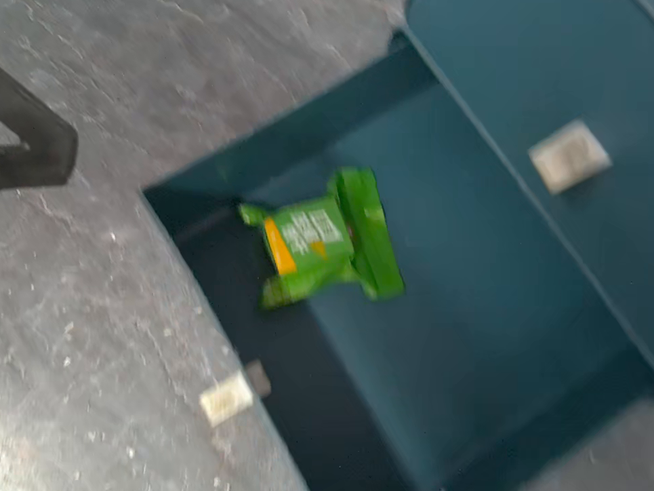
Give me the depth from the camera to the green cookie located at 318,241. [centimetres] 24.1 centimetres.
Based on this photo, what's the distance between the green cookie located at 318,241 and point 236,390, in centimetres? 8.3 centimetres.
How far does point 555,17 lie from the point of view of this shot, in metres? 0.158 metres.
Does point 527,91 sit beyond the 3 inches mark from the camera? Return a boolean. True
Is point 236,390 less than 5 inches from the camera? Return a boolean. False
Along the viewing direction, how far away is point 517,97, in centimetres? 18.4 centimetres.
